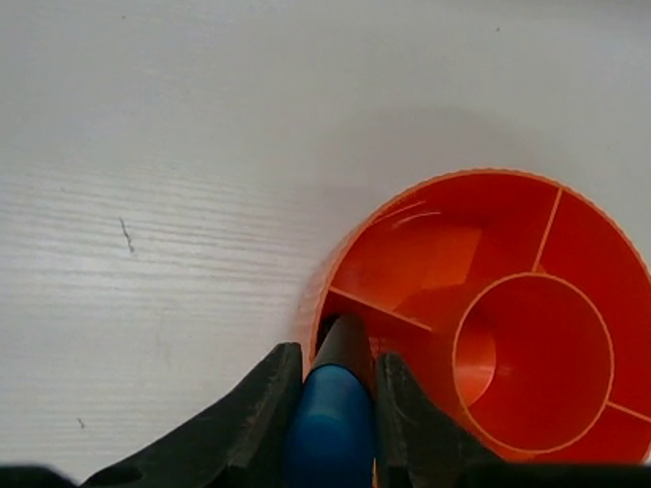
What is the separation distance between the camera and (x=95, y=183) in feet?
0.999

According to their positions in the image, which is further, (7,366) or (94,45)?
(94,45)

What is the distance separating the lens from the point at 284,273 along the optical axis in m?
0.314

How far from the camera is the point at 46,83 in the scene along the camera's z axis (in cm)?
30.7

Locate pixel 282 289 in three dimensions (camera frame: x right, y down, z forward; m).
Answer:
(-0.021, 0.023, 0.312)

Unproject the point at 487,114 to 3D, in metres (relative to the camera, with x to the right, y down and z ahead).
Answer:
(0.090, -0.072, 0.347)

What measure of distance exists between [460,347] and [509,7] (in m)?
0.201

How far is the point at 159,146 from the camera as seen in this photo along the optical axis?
31.2 centimetres

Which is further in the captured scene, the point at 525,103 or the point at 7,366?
the point at 525,103

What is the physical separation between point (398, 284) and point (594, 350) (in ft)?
0.362

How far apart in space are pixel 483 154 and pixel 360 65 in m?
0.083

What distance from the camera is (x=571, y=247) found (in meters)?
0.254

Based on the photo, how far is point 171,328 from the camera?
0.301m

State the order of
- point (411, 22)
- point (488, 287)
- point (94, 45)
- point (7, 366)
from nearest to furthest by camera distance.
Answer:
point (488, 287) < point (7, 366) < point (94, 45) < point (411, 22)

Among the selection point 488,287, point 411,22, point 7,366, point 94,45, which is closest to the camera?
point 488,287

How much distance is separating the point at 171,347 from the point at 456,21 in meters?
0.234

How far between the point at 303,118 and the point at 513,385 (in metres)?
0.170

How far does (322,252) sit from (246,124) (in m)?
0.075

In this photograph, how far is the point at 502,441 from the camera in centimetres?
21.8

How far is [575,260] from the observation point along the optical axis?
0.257 metres

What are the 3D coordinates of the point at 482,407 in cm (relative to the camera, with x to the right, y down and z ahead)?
(7.1, 7.5, 27.4)

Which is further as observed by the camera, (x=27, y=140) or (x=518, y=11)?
(x=518, y=11)

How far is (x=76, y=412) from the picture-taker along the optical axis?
0.288 meters
